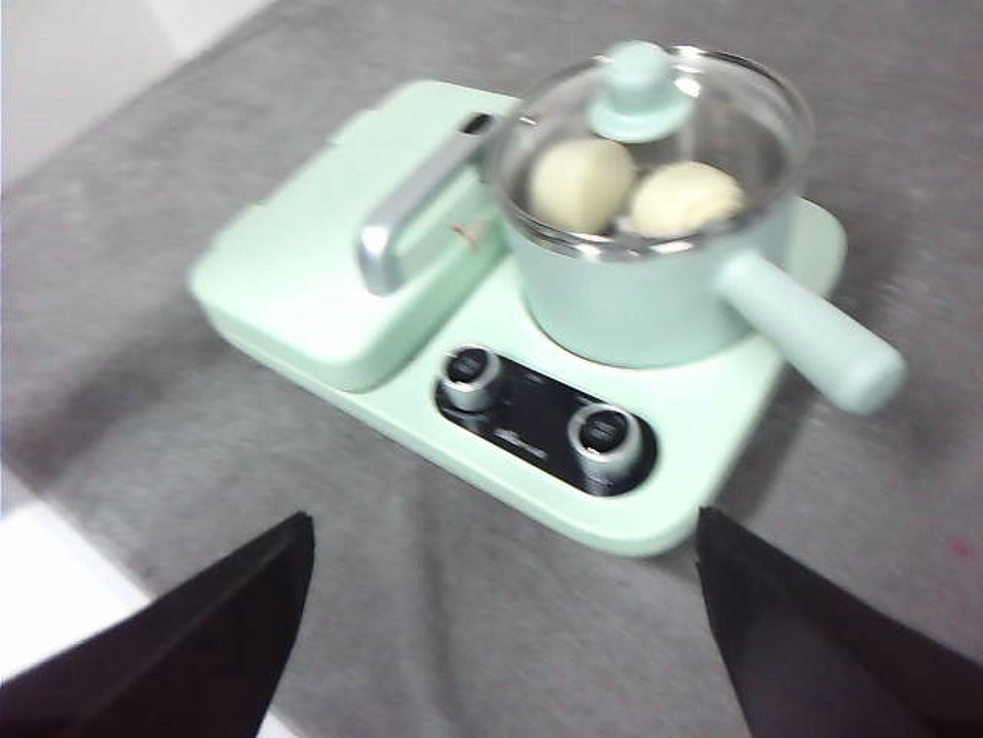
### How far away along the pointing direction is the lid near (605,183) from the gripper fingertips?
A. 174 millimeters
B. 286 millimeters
B. 286 millimeters

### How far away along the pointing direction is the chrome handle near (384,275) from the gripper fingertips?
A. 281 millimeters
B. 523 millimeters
A. 281 millimeters

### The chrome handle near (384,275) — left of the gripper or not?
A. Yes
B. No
A. Yes

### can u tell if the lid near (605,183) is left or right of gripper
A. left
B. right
B. right

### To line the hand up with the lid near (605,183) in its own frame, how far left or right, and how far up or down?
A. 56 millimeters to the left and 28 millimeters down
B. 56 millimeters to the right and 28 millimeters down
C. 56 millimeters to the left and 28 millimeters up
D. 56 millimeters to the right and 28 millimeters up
D. 56 millimeters to the right and 28 millimeters up

